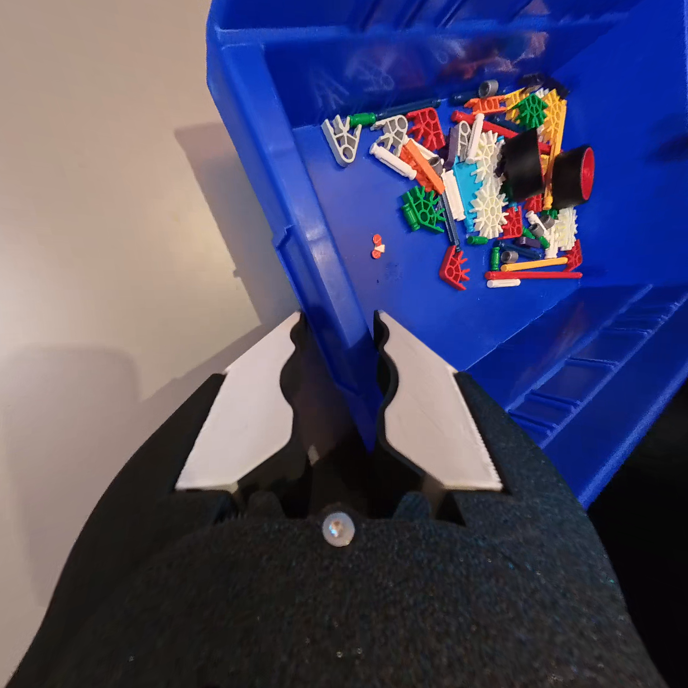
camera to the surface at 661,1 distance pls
approx. 0.199 m

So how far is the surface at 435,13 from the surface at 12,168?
approx. 0.184 m

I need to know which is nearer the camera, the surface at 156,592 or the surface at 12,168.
the surface at 156,592

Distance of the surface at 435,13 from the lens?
approx. 0.125 m

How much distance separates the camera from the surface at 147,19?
approx. 0.124 m

